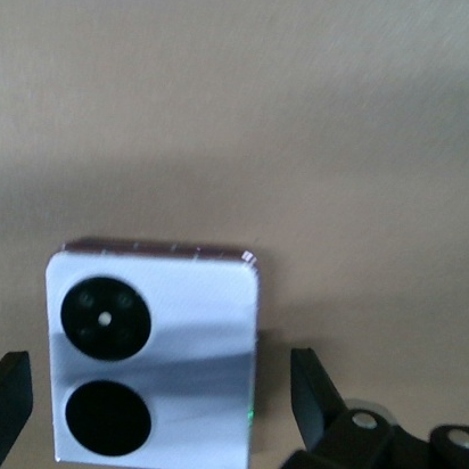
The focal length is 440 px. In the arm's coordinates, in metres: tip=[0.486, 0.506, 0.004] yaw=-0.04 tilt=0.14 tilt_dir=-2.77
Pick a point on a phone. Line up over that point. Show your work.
Phone: pixel (154, 320)
Where the gripper would land: (161, 357)
Error right in the picture ~ -0.001 m
Error up in the picture ~ 0.018 m
Picture right, in the arm's axes = (cos(yaw), sin(yaw)) = (cos(-0.04), sin(-0.04)) = (0.999, -0.040)
Picture up, in the arm's axes = (-sin(yaw), cos(yaw)) = (0.040, 0.999)
Move = error right * picture right + error up * picture up = -0.001 * (0.999, -0.040) + 0.018 * (0.040, 0.999) = (0.000, 0.018) m
Target = tip + move = (0.486, 0.506) + (0.000, 0.018) = (0.486, 0.524) m
Distance to move = sqrt(0.000**2 + 0.018**2) = 0.018 m
Lined up to begin with (within 0.02 m)? 0.018 < 0.02, so yes
